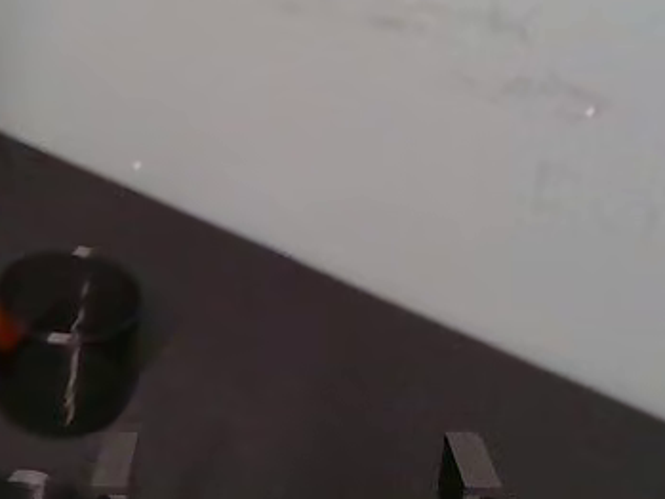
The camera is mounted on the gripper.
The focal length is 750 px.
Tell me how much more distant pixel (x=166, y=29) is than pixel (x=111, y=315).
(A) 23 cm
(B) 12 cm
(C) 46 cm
B
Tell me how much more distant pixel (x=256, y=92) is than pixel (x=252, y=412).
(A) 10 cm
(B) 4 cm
A
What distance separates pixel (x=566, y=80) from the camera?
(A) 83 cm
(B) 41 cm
B
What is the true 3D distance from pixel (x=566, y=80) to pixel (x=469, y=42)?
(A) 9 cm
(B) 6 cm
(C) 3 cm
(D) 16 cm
B
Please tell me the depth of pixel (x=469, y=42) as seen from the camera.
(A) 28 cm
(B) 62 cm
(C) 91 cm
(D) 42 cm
D
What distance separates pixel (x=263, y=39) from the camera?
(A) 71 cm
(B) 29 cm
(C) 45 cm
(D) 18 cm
C
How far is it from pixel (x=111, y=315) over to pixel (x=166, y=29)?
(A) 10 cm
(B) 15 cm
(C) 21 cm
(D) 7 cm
C
